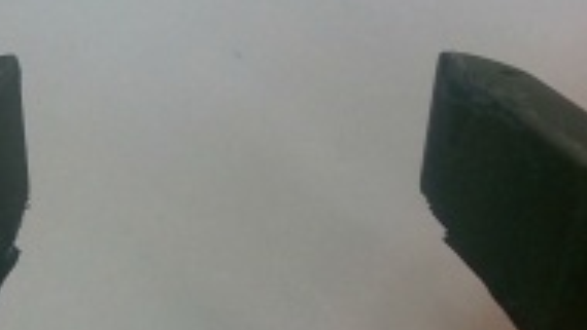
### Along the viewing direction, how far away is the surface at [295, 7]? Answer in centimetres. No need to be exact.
23 centimetres

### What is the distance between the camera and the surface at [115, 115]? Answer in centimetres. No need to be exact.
21 centimetres

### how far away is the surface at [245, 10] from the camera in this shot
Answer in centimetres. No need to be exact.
23 centimetres

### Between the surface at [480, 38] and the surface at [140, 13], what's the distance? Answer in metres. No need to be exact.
0.11 metres

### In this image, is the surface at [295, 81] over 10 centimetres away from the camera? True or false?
True

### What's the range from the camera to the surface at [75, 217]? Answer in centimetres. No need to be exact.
19 centimetres

